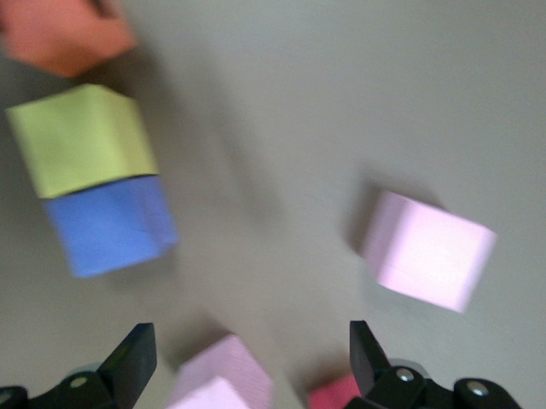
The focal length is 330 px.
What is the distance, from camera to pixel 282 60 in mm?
265

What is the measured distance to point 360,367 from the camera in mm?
130

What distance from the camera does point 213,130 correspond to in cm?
27.5

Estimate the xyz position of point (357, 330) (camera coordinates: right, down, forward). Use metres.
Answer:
(0.035, 0.052, 0.138)

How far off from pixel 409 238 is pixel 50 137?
0.253 m

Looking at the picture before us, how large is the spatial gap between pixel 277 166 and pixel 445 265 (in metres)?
0.148

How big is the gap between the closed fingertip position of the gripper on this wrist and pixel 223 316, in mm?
147

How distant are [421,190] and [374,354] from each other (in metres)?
0.194

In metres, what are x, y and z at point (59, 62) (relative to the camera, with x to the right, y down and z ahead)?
(-0.156, -0.104, 0.237)

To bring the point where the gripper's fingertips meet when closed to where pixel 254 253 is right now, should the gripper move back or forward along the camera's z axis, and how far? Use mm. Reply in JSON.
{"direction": "forward", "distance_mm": 126}

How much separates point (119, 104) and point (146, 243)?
105 mm

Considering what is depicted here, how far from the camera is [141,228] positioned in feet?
0.755

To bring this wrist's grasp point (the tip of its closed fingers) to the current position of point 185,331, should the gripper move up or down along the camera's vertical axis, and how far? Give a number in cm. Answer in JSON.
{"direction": "down", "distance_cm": 5.6}

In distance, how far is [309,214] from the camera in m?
0.283

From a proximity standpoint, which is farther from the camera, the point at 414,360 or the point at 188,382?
the point at 414,360

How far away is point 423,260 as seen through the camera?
0.762 ft

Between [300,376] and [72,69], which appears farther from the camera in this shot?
[300,376]

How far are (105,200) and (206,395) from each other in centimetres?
16.0

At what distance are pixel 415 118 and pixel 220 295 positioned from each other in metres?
0.225

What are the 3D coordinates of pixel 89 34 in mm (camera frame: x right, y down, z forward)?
(-125, -116, 220)

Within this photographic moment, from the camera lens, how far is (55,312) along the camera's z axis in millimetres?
302

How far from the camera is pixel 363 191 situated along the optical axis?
0.916 feet

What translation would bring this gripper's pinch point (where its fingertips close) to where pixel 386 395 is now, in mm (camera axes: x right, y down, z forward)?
(43, -6, -71)

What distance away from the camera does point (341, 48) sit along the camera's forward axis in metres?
0.262

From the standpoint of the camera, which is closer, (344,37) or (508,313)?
(344,37)
